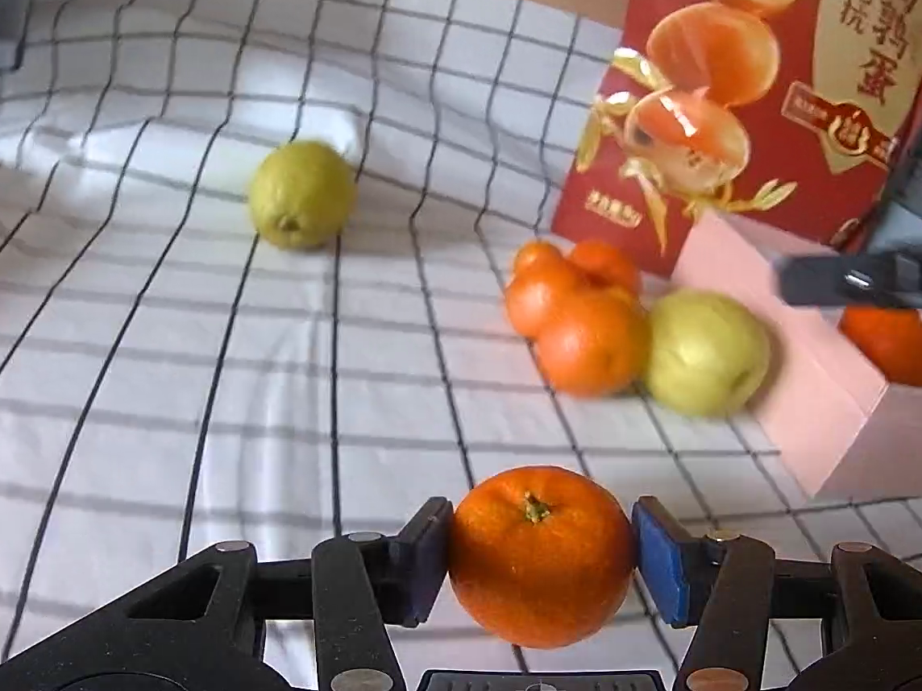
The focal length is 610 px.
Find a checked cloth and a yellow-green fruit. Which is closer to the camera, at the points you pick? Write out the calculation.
Checked cloth: pixel (133, 395), depth ≈ 18.3 cm
Yellow-green fruit: pixel (705, 355), depth ≈ 25.3 cm
Comparison: 18.3 < 25.3
Answer: checked cloth
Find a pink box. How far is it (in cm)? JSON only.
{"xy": [858, 411], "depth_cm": 23.8}
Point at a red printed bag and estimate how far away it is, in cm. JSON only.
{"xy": [779, 74], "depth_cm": 35.3}
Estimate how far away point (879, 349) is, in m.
0.351
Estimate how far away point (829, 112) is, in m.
0.367
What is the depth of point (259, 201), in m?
0.276
